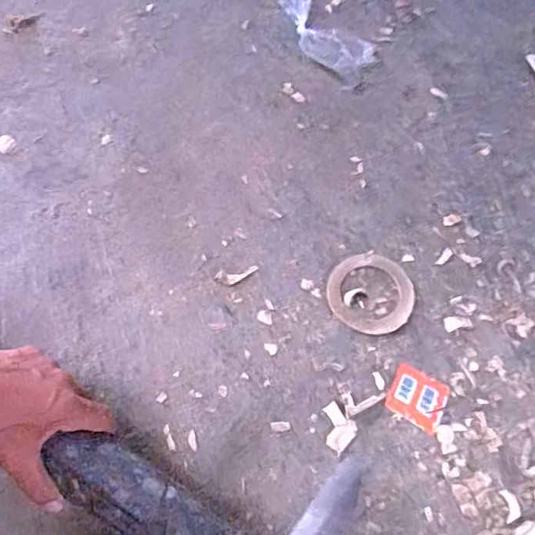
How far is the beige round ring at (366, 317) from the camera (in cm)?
58.5
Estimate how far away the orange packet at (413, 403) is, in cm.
54.5
